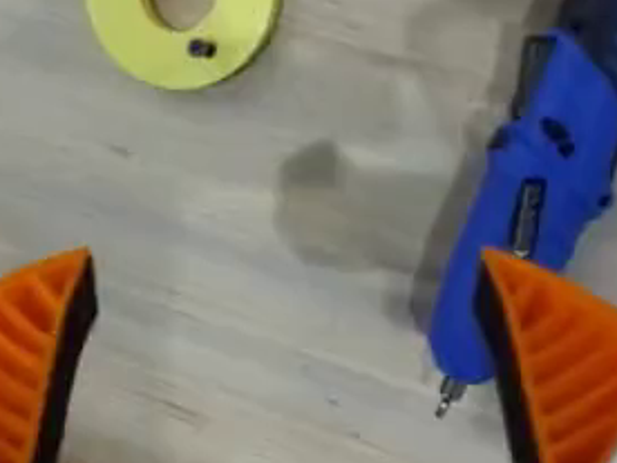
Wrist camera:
<question>depth of the small dark screw seen at 202,45</question>
<answer>0.358 m</answer>
<question>What is the distance between the camera and point 81,195?</question>
<answer>0.411 m</answer>
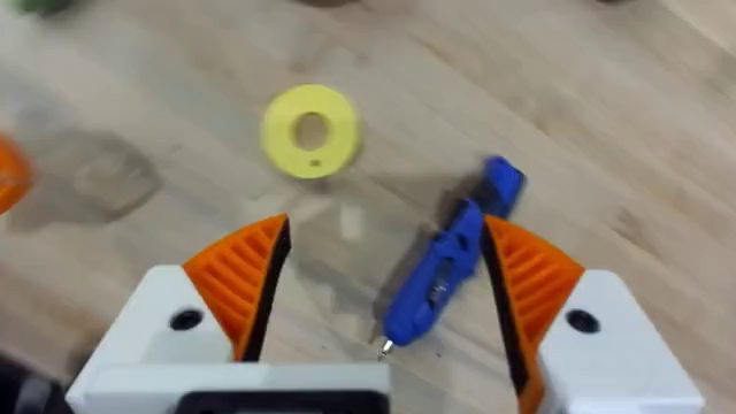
<question>depth of point 645,40</question>
<answer>0.436 m</answer>
<question>What is the distance between the camera and the blue screwdriver seen at 443,270?</question>
<answer>0.387 m</answer>
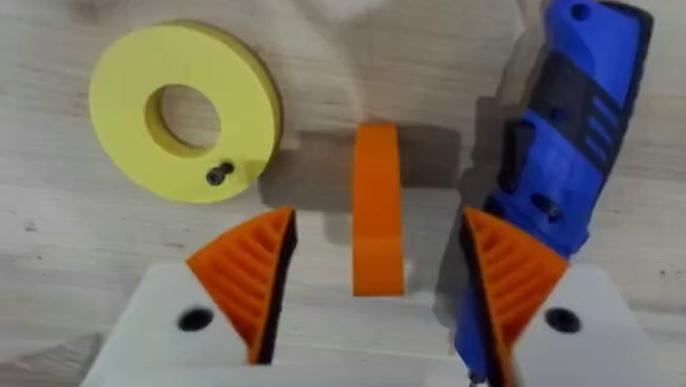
<question>depth of the small screw seen at 217,174</question>
<answer>0.219 m</answer>
<question>What is the distance between the camera and point 166,235?</question>
<answer>0.271 m</answer>
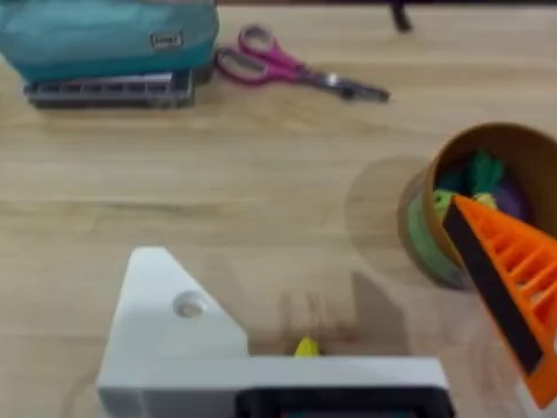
<question>depth of the teal pouch seen at 98,36</question>
<answer>0.428 m</answer>
<question>What is the distance between the camera and point 262,285?</question>
<answer>0.437 m</answer>
